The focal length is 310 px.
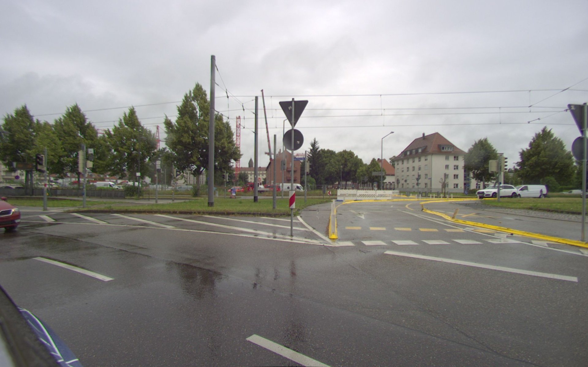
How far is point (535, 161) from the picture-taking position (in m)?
51.8

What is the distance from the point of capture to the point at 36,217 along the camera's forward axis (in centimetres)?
1384

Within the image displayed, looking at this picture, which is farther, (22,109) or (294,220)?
(22,109)

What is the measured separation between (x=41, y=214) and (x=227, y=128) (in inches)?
1177

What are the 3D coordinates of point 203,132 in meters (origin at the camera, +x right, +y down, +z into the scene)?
(-10.95, -6.15, 38.96)

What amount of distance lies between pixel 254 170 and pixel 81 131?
37649 millimetres

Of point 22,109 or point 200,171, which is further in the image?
point 22,109

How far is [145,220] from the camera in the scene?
39.9ft

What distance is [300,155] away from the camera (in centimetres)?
2434

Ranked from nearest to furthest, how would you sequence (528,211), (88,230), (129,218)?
(88,230) → (129,218) → (528,211)

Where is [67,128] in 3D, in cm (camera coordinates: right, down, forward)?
(-3134, -739, 4309)

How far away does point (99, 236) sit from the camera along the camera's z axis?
876 centimetres

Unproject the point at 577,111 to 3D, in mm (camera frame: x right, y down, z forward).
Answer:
(6841, -1633, 7265)

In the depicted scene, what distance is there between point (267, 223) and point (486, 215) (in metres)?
9.25

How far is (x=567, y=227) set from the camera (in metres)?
8.86

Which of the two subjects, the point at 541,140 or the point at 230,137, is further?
the point at 541,140

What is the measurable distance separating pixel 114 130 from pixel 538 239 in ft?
151

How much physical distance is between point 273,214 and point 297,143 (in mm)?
5249

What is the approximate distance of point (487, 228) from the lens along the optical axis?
29.8 ft

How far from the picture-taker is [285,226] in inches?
396

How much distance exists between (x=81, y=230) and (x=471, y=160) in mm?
70502

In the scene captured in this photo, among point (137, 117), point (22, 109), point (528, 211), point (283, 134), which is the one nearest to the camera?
point (283, 134)

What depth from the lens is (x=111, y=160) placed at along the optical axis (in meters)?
42.3
